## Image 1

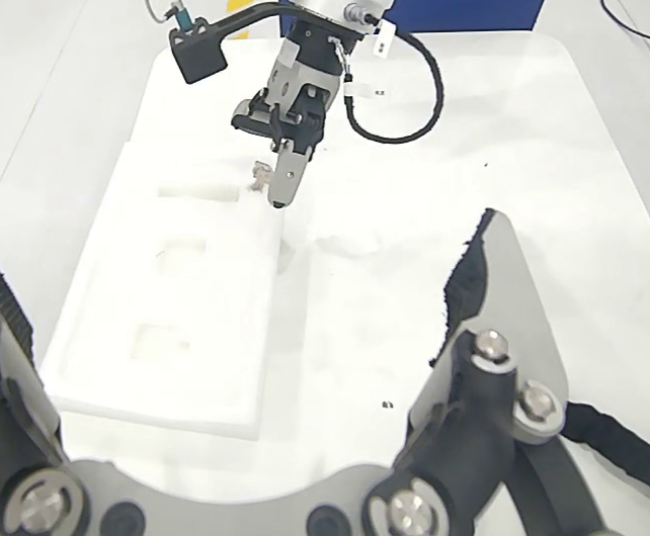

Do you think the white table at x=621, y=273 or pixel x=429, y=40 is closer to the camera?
the white table at x=621, y=273
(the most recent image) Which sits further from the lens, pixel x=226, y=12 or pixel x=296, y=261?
pixel x=226, y=12
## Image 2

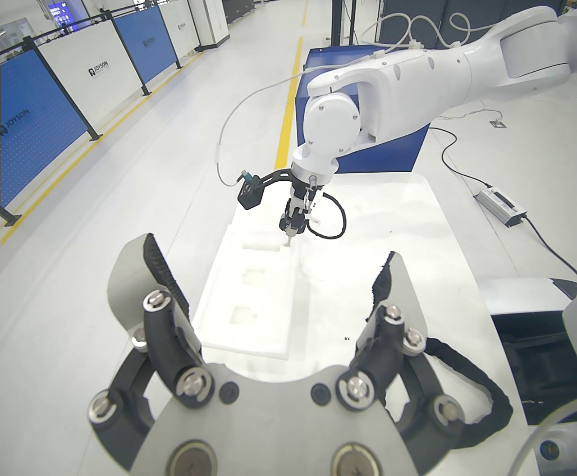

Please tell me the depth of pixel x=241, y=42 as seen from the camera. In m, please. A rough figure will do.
4.93 meters
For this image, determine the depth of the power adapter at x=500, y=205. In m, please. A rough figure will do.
1.21 meters
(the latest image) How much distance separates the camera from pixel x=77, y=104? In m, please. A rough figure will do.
2.43 meters
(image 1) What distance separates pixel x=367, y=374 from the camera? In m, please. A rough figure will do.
0.47 meters
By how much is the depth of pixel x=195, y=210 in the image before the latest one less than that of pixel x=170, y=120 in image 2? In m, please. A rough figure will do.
2.21 meters
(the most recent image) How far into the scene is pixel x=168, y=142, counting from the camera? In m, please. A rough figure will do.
2.34 meters
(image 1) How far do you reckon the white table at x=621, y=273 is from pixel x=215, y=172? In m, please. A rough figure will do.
0.43 meters
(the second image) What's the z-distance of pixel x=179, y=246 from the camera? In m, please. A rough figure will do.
1.41 meters
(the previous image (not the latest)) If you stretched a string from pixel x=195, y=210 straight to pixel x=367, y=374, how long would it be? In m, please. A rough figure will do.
0.24 meters
